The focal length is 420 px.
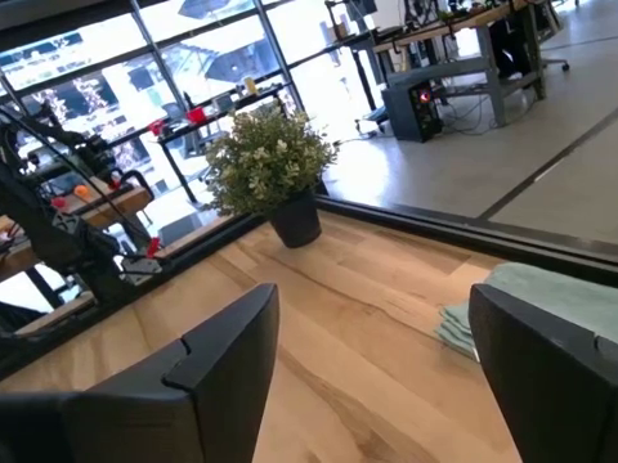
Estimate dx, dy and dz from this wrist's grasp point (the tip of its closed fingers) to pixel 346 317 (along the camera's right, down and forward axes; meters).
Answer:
(0.022, 0.076, 0.352)

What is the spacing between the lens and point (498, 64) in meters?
2.89

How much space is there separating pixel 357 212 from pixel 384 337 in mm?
284

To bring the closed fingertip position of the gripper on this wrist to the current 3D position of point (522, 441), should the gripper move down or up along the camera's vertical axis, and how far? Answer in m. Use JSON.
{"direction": "down", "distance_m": 0.024}

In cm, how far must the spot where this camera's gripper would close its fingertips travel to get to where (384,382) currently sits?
28.0

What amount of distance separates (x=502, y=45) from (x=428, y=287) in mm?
3038

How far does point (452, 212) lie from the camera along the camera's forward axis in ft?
6.71

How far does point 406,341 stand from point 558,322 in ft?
1.08

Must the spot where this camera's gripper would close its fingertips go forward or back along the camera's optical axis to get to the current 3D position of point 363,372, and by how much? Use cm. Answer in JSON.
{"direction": "forward", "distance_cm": 27.1}

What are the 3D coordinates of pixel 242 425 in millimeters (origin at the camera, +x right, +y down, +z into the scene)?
(-12, 36, 78)

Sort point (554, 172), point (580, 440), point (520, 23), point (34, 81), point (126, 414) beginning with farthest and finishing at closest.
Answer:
point (34, 81) → point (520, 23) → point (554, 172) → point (580, 440) → point (126, 414)

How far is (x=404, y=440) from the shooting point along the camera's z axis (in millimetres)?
304

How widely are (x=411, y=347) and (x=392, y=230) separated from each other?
0.23 meters

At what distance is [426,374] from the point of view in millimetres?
348

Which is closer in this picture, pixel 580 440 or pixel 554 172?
pixel 580 440

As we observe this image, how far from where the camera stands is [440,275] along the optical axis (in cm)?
45.8

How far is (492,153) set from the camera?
244.9 centimetres

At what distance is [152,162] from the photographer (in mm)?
3673

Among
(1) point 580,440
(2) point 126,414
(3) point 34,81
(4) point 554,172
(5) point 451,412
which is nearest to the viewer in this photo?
(2) point 126,414

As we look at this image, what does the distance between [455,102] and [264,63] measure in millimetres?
1695

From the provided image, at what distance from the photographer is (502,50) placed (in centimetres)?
286.0

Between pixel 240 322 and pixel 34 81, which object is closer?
pixel 240 322

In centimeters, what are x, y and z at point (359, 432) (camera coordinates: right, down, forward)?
(4.0, 15.9, 32.5)

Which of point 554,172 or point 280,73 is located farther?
point 280,73

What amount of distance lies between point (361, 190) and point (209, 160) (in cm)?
215.5

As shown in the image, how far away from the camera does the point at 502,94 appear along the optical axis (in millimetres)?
2689

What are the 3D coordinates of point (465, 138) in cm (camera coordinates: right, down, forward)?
(109.4, -65.2, 283.1)
